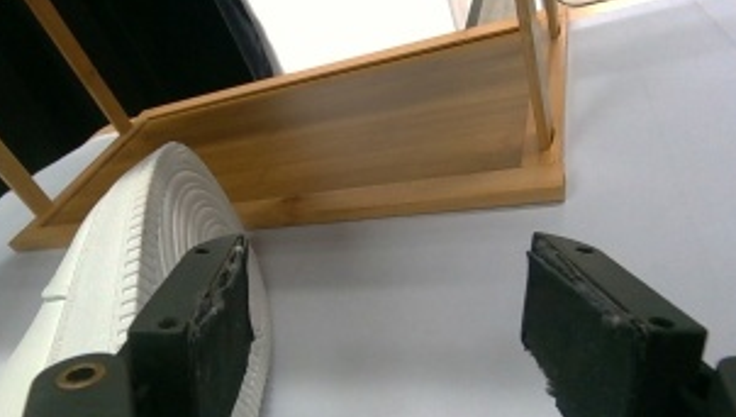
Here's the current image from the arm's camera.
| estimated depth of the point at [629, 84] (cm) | 33.0 |
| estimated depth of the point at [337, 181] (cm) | 35.3 |
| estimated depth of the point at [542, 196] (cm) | 27.4 |
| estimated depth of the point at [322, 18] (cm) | 198.4 |
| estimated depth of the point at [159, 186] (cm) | 21.1 |
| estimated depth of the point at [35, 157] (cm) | 140.8 |
